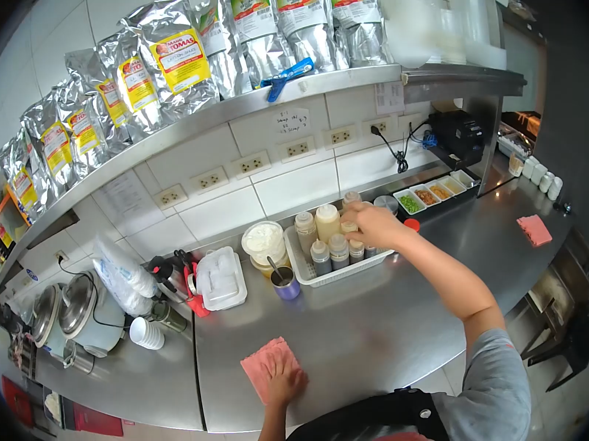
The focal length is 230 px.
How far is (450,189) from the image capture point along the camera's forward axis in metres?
0.84

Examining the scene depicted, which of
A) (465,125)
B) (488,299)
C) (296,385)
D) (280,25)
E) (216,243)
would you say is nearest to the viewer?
(488,299)

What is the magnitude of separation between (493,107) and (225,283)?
120.8 centimetres

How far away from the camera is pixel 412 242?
35.8cm

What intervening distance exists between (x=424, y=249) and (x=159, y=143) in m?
0.48

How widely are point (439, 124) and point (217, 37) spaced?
2.630ft

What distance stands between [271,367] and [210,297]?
1.051 feet

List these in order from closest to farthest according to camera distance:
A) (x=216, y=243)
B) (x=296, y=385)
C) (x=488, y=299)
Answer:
(x=488, y=299) → (x=296, y=385) → (x=216, y=243)

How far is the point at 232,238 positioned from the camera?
0.89m

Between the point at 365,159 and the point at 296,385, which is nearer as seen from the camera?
the point at 296,385

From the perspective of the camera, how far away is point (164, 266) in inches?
29.35

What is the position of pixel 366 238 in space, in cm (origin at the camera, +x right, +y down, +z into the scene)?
(13.5, 3.5, 41.1)

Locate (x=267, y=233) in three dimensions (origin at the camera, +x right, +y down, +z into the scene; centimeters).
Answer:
(-9.3, 4.4, 77.9)

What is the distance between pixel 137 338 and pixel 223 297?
0.39m

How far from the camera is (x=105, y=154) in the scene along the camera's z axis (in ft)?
1.06

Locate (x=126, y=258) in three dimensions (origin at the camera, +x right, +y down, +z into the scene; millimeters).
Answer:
(-663, 150, 700)

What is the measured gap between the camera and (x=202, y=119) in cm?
31.0

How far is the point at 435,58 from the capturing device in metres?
0.34

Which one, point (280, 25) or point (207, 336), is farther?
point (207, 336)

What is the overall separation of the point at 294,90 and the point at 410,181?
770 mm

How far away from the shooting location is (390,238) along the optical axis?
37.8 cm

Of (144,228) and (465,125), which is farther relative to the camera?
(144,228)

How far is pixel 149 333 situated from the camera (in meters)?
0.62
